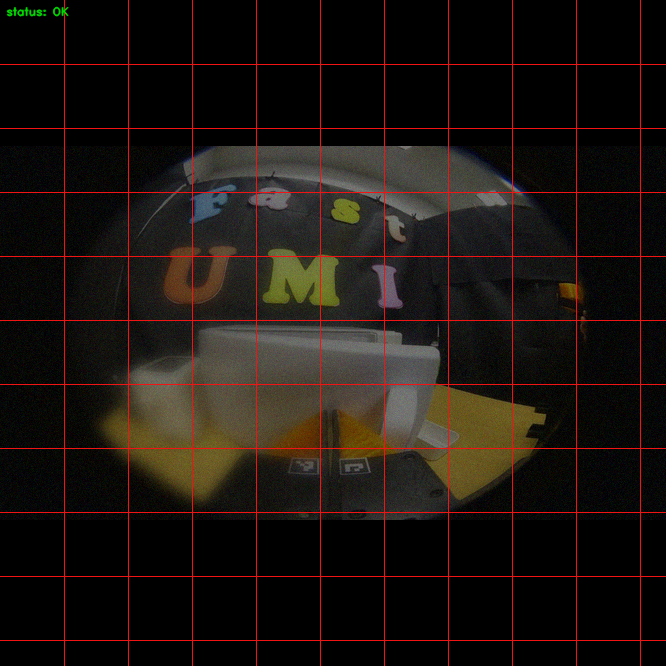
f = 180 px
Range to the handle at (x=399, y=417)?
Roughly 11.3 centimeters.
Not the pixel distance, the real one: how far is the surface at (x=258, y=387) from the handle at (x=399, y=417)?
Roughly 15.3 centimeters.
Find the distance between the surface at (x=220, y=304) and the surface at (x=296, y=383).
Roughly 60.8 centimeters.
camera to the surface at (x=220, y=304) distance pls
Roughly 57.6 centimeters.
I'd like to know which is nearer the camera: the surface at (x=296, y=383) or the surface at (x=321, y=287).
The surface at (x=296, y=383).
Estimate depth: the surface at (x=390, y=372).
Roughly 13.7 centimeters.
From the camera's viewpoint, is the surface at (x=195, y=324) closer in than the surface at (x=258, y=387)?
No.
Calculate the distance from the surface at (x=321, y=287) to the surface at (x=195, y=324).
Roughly 57.2 centimeters.
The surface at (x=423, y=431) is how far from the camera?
Roughly 27.8 centimeters.
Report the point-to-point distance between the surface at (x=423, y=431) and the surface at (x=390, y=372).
Roughly 28.5 centimeters.
